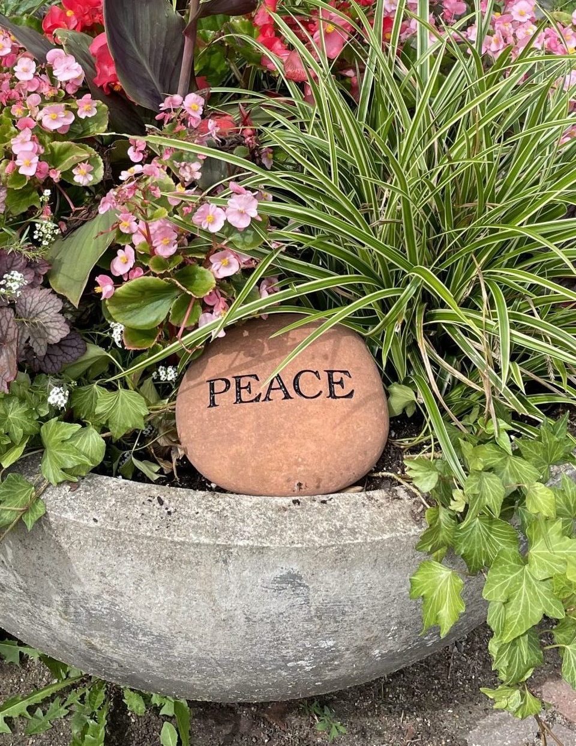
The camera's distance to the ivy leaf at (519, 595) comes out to 824 millimeters.
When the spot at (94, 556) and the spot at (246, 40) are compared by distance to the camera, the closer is the spot at (94, 556).
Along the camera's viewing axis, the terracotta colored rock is 946 millimeters out.
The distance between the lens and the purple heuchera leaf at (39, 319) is 924 millimeters.
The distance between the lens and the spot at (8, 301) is 948 millimeters.
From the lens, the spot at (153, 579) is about 850 millimeters away.
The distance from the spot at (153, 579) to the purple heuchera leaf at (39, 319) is 258 millimeters.
